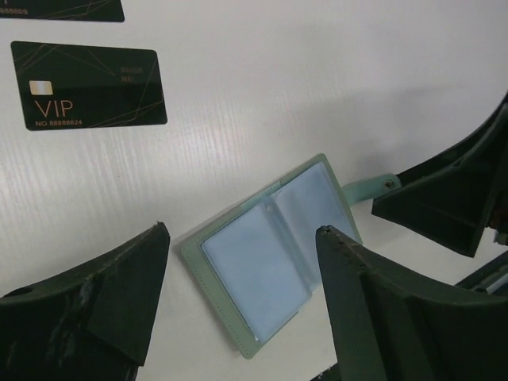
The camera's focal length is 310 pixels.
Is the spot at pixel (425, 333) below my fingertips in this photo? Yes
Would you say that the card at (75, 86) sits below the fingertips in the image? No
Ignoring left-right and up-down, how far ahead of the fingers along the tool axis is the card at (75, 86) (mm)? Approx. 98 millimetres
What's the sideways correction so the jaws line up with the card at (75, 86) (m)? 0.11 metres left
